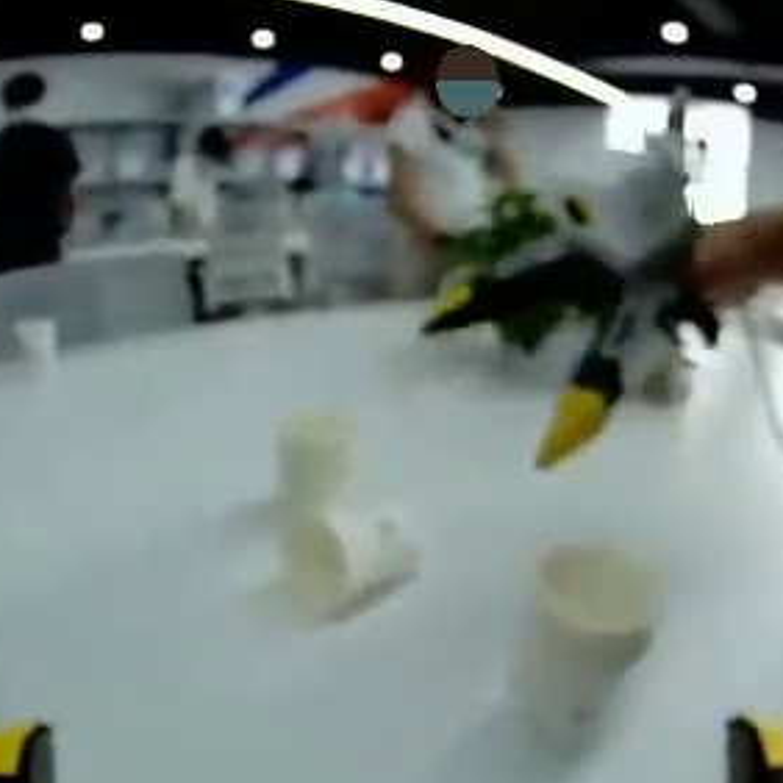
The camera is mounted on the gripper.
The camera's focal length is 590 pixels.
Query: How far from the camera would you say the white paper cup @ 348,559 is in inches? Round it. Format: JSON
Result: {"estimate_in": 16}
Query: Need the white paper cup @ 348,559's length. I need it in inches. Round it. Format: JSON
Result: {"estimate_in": 4}
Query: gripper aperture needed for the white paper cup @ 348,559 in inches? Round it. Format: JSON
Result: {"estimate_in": 3}
